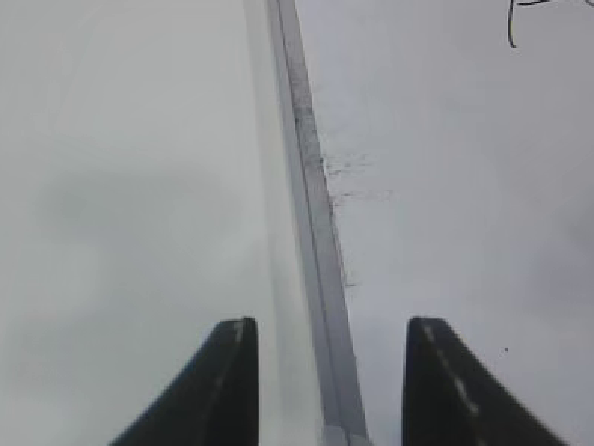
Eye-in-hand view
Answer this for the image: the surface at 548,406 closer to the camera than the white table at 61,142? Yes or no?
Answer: yes
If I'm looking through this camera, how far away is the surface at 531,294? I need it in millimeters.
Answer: 342 mm
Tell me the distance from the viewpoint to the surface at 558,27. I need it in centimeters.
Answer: 45.0 cm
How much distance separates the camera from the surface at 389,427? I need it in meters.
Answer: 0.309 m
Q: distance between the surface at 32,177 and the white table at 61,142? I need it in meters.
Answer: 0.027 m
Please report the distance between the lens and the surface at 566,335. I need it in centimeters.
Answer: 32.9 cm
